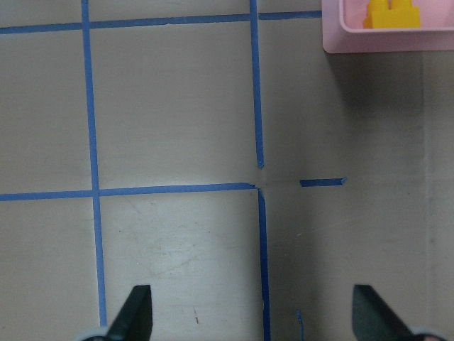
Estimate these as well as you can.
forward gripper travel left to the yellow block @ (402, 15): 309 mm
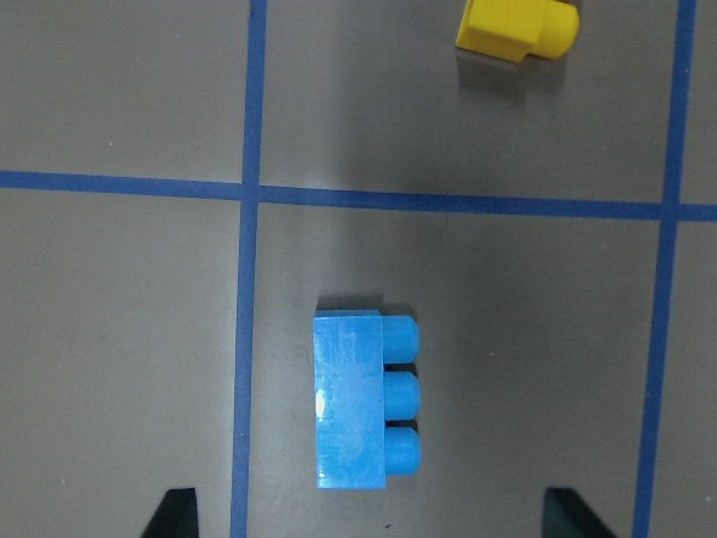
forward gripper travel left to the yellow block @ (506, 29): 145 mm
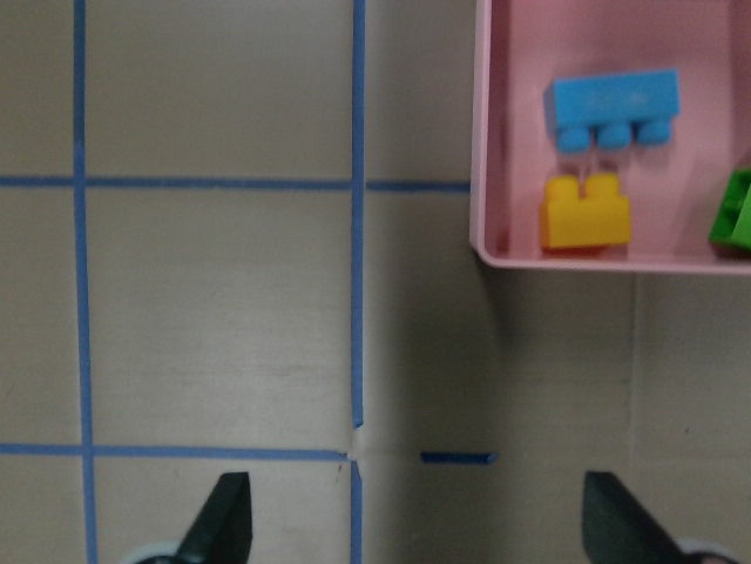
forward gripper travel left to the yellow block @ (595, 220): 285 mm
